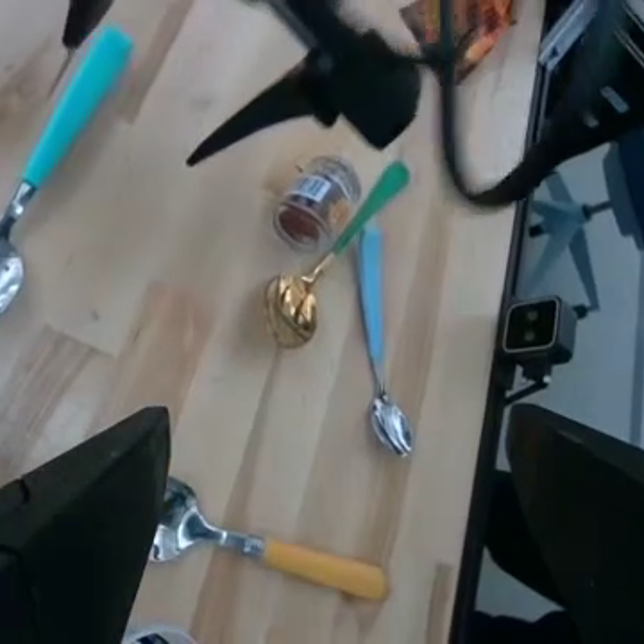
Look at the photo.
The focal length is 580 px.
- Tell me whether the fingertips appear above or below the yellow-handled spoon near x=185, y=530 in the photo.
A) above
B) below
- A) above
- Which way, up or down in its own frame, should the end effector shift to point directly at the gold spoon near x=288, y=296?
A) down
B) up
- A) down
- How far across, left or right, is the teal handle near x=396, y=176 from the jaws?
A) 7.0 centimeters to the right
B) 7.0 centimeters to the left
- A) 7.0 centimeters to the right
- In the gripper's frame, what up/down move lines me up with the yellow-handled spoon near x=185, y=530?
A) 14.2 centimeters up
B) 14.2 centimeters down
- B) 14.2 centimeters down
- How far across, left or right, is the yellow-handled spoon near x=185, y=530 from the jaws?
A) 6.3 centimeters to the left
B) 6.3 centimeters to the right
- A) 6.3 centimeters to the left
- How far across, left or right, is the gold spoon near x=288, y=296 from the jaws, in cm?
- 1.0 centimeters to the left
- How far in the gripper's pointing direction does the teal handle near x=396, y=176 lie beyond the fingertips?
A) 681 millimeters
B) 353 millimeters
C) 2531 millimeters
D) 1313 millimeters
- B) 353 millimeters
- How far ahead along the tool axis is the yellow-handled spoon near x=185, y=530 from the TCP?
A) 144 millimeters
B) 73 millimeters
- A) 144 millimeters
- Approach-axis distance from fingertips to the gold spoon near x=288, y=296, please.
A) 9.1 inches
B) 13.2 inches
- A) 9.1 inches
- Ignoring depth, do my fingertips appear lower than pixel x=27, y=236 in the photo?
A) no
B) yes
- B) yes
